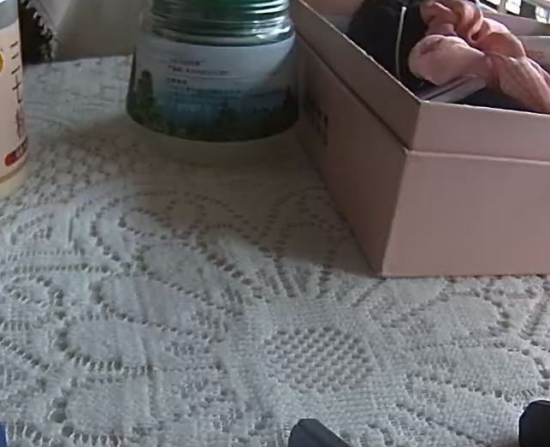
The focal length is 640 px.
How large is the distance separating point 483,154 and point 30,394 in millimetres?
167

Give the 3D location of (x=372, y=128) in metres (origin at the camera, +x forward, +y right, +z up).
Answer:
(0.235, 0.037, 0.035)

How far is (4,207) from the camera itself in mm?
250

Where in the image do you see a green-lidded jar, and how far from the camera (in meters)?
[214,59], 0.268 meters

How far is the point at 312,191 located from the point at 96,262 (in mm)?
107

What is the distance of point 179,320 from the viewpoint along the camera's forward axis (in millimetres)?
201

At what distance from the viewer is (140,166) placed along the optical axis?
0.953 ft

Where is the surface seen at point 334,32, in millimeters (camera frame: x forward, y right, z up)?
(276, 29, 84)

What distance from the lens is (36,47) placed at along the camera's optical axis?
1.278ft

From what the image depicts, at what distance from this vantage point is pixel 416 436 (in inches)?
6.78

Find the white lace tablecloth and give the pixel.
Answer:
[111, 316]

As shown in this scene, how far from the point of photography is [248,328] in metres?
0.202

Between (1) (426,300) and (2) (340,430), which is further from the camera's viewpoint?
(1) (426,300)

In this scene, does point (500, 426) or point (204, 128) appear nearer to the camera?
point (500, 426)

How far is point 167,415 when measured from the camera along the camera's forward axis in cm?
16.7

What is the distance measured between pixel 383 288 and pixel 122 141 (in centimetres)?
15.6

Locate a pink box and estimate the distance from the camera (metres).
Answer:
(547, 213), 0.233 metres

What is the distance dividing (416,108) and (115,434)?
13.7cm

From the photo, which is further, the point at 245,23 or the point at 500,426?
the point at 245,23

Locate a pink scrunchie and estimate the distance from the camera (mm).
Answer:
(487, 59), 275 mm

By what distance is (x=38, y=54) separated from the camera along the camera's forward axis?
39.5 cm
